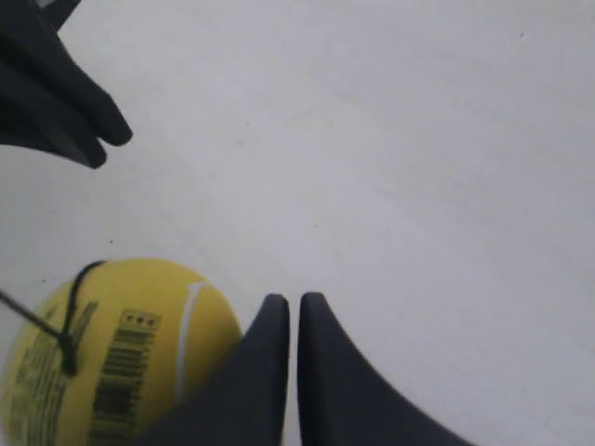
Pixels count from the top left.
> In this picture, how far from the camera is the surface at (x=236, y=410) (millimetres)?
67 mm
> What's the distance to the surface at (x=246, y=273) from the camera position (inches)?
11.8 in
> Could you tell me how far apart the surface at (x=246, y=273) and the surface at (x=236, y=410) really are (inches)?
9.2 in
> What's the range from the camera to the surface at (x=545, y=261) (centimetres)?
26.2 cm
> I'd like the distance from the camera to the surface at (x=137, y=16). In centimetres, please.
57.3 cm
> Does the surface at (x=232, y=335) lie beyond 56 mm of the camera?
Yes
